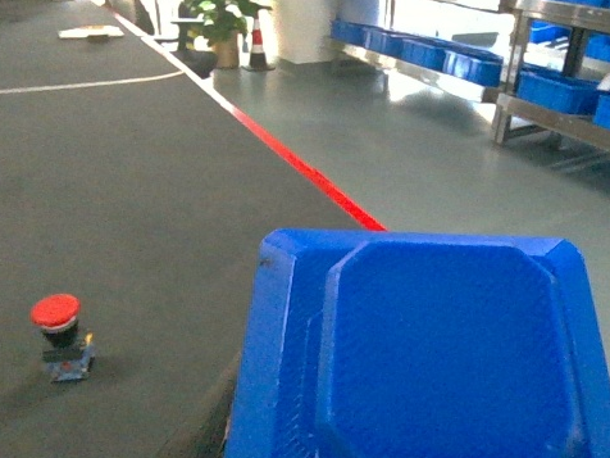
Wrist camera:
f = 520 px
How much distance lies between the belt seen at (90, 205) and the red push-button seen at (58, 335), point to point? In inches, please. about 15.2 in
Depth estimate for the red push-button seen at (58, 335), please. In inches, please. about 18.8 in
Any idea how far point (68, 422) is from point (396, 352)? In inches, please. about 18.9 in
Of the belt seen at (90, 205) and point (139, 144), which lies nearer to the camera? the belt seen at (90, 205)
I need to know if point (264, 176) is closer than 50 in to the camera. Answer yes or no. yes
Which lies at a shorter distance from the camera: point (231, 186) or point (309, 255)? point (309, 255)
